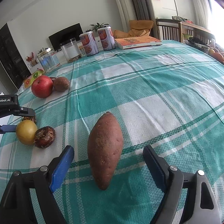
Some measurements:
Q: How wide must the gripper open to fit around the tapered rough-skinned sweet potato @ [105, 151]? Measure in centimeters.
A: 3.6 cm
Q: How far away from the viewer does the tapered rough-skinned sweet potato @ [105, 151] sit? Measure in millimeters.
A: 96 mm
